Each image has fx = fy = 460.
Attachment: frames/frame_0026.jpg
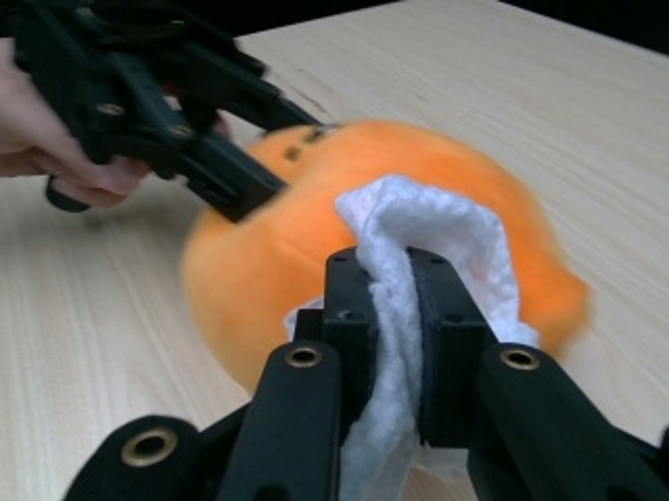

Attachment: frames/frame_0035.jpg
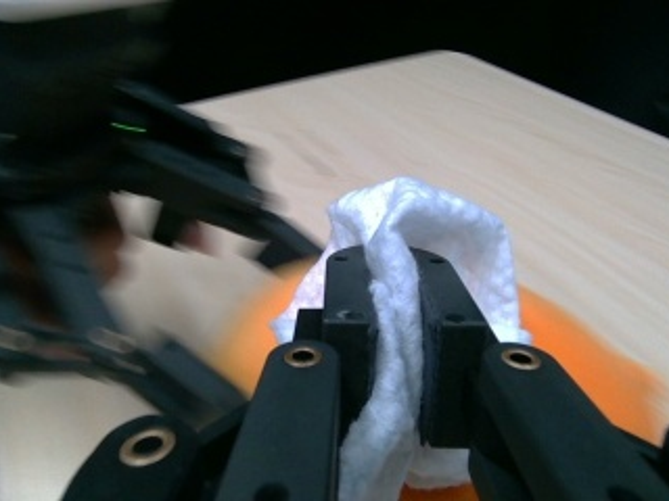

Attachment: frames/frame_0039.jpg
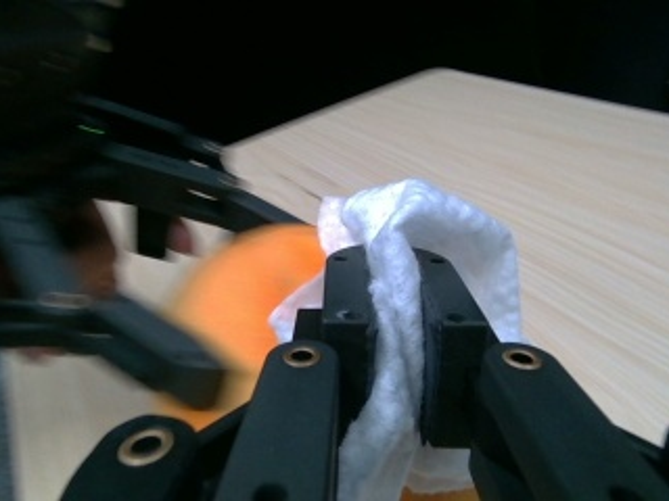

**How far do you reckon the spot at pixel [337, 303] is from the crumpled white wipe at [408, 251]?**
They're about 2.3 centimeters apart.

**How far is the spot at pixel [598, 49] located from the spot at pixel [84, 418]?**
161.7 centimeters

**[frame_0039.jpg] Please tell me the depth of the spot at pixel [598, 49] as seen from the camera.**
136.2 centimeters, roughly.

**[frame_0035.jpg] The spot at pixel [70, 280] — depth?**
About 12.0 centimeters.

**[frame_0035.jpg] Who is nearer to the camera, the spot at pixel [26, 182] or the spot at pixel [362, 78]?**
The spot at pixel [26, 182] is closer to the camera.

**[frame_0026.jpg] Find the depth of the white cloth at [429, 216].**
Close to 10.1 centimeters.

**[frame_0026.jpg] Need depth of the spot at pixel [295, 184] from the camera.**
Looks like 13.4 centimeters.

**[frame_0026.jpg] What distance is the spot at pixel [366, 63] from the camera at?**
About 43.6 centimeters from the camera.

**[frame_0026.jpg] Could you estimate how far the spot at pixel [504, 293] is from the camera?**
10.6 centimeters.

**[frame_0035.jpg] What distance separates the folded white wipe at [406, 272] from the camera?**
I'd estimate 9.1 centimeters.

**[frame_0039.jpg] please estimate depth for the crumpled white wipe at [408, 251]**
Estimated at 9.4 centimeters.

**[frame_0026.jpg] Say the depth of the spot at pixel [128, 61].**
16.8 centimeters from the camera.

